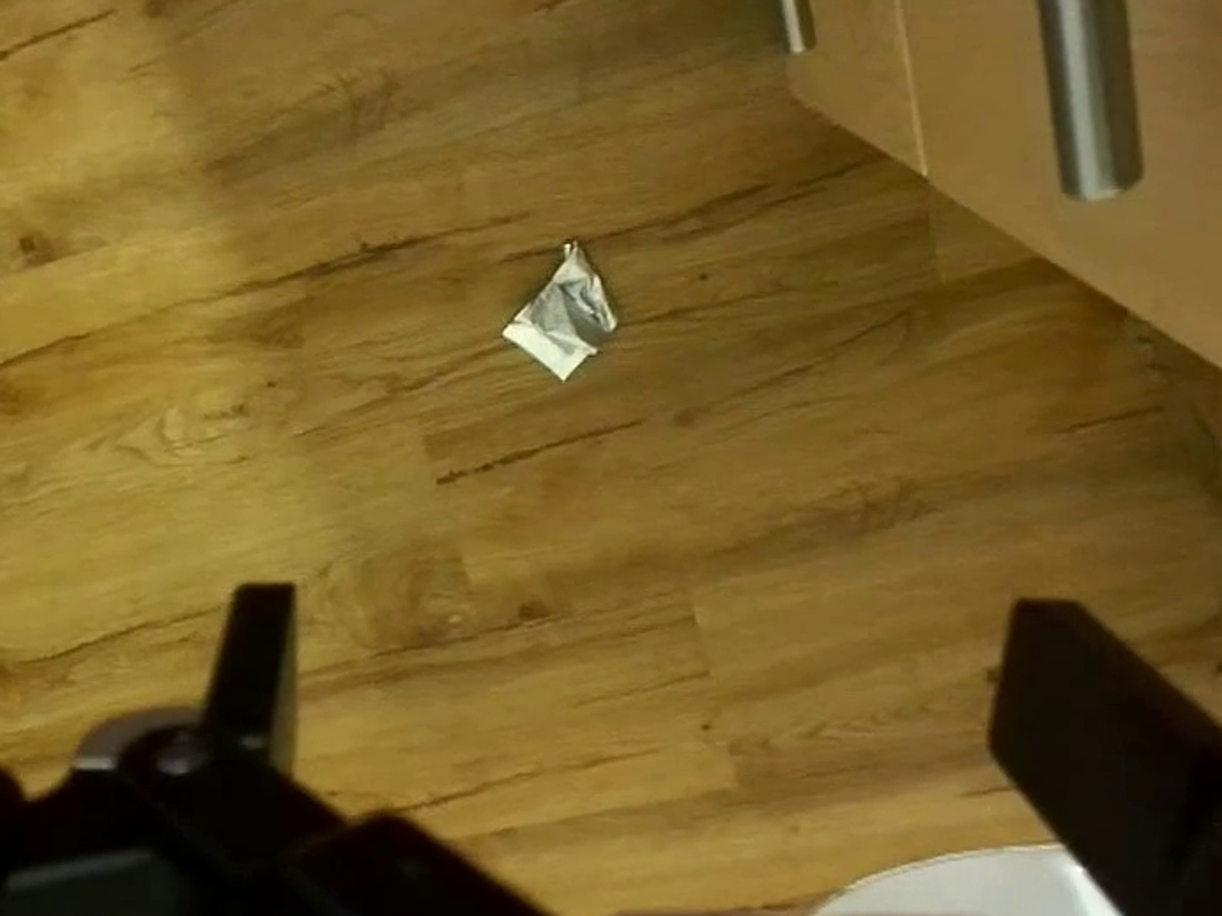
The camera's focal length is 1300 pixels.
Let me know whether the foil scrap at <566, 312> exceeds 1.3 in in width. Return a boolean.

true

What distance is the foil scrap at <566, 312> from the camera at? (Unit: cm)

96.9

